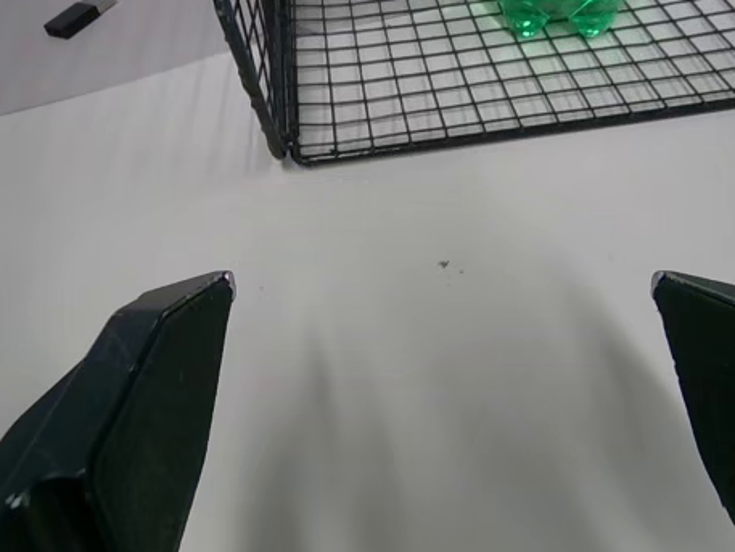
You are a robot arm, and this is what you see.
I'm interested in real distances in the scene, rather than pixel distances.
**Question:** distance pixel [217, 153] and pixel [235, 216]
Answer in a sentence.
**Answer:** distance from pixel [217, 153] to pixel [235, 216] is roughly 3.4 cm

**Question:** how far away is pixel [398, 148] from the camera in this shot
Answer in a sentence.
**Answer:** The image puts pixel [398, 148] at a depth of 20.7 cm.

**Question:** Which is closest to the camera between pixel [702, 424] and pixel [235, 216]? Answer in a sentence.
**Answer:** Measured from the camera, the closer of pixel [702, 424] and pixel [235, 216] is pixel [702, 424].

